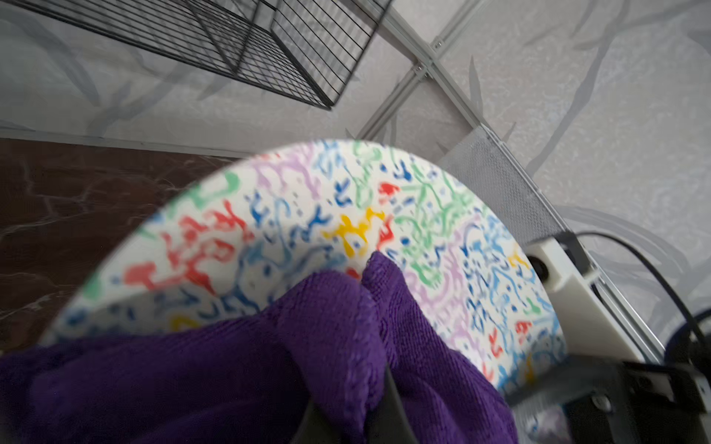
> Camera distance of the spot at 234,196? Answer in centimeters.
9.7 cm
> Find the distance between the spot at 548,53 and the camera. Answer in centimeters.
52.1 cm
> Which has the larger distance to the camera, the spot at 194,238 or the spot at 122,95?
the spot at 122,95
